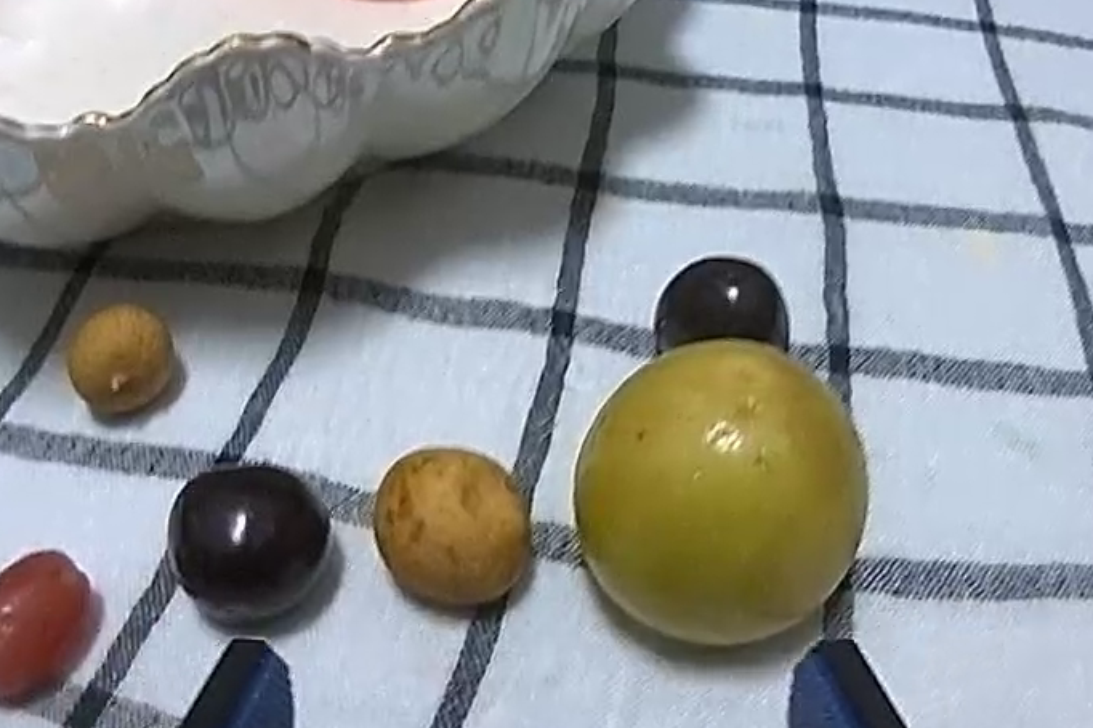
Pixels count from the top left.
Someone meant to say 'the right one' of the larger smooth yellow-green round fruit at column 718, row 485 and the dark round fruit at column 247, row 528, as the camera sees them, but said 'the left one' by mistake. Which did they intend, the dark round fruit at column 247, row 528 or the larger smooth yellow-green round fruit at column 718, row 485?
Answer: the larger smooth yellow-green round fruit
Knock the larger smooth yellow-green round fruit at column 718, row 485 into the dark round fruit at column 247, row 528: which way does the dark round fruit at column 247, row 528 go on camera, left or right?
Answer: left
